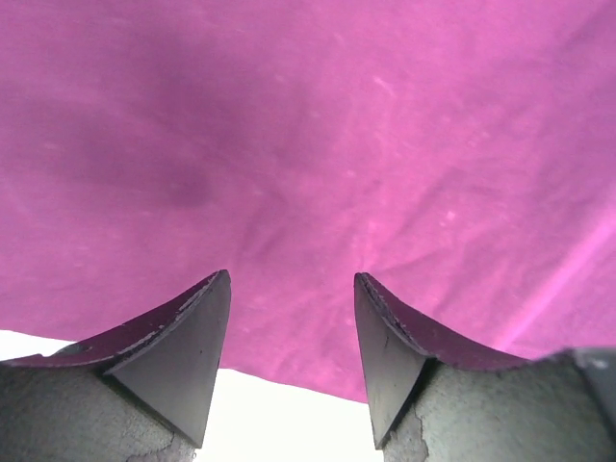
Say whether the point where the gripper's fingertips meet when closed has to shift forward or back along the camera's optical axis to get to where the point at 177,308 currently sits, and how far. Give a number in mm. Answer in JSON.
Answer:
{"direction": "back", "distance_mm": 47}

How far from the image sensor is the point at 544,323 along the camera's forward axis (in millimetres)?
329

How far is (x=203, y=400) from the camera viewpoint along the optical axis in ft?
0.37

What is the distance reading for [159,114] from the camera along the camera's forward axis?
0.15m

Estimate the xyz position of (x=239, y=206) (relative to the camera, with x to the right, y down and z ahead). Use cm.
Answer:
(-3.2, -1.4, 18.3)

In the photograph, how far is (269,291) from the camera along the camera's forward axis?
0.20 m

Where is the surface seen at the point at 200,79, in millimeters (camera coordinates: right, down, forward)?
(-41, -61, 147)

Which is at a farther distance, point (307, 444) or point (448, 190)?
point (307, 444)

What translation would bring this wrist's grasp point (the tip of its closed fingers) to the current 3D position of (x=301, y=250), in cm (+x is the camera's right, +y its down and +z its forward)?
(0.3, -0.9, 5.1)

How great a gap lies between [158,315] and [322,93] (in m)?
0.12

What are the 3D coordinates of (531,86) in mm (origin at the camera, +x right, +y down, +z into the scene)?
(114, -76, 190)

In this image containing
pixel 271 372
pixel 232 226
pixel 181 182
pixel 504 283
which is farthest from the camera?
pixel 271 372

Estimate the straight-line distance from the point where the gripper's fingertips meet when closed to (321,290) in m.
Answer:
0.07

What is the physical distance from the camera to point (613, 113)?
18.3 cm

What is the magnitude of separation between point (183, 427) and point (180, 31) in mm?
130

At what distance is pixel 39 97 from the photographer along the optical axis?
13.1 centimetres

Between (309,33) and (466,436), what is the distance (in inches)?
5.93

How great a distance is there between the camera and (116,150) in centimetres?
14.9

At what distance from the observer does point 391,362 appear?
8.7cm

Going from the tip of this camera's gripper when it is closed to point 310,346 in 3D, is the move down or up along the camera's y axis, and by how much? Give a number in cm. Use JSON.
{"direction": "down", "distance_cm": 4.9}

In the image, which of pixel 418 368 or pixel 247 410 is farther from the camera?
pixel 247 410

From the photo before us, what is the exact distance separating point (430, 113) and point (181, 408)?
169 mm

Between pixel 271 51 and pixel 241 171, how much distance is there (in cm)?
5.3

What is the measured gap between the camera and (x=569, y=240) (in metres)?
0.20

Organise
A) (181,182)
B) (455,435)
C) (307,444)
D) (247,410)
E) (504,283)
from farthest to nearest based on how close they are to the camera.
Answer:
(307,444) → (247,410) → (504,283) → (181,182) → (455,435)

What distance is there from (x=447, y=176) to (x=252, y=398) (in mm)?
204
